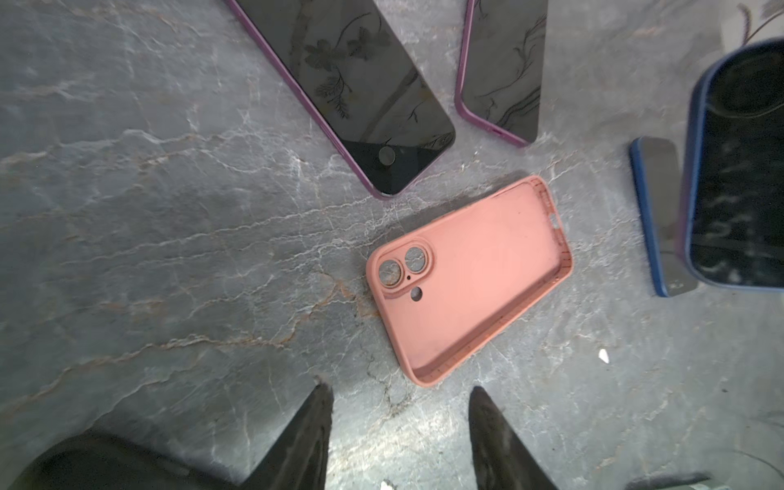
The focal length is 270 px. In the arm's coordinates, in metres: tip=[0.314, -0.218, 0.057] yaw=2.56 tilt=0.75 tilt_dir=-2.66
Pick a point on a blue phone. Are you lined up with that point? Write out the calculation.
Blue phone: pixel (654, 152)
Going straight down, the gripper lands at: (358, 365)
Error right in the image ≈ 0.291 m
Error up in the image ≈ 0.159 m
Image right, in the arm's axes = (cos(yaw), sin(yaw)) = (cos(2.56), sin(2.56)) = (-0.836, 0.549)
Image up, in the arm's axes = (-sin(yaw), cos(yaw)) = (-0.549, -0.836)
Move = error right × image right + error up × image up = 0.291 × (-0.836, 0.549) + 0.159 × (-0.549, -0.836) = (-0.331, 0.027) m
Goal = tip + move = (0.314, -0.218) + (-0.331, 0.027) = (-0.017, -0.191) m
Length of the move = √((-0.331)² + 0.027²) = 0.332 m
Lined up (within 0.02 m)? 0.332 ≥ 0.02, so no
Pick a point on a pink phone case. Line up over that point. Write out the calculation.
Pink phone case: pixel (496, 249)
Going straight down, the gripper lands at: (358, 365)
Error right in the image ≈ 0.093 m
Error up in the image ≈ 0.060 m
Image right, in the arm's axes = (cos(yaw), sin(yaw)) = (cos(2.56), sin(2.56)) = (-0.836, 0.549)
Image up, in the arm's axes = (-sin(yaw), cos(yaw)) = (-0.549, -0.836)
Move = error right × image right + error up × image up = 0.093 × (-0.836, 0.549) + 0.060 × (-0.549, -0.836) = (-0.111, 0.001) m
Goal = tip + move = (0.314, -0.218) + (-0.111, 0.001) = (0.203, -0.217) m
Length of the move = √((-0.111)² + 0.001²) = 0.111 m
Already lined up (within 0.02 m)? 0.111 ≥ 0.02, so no
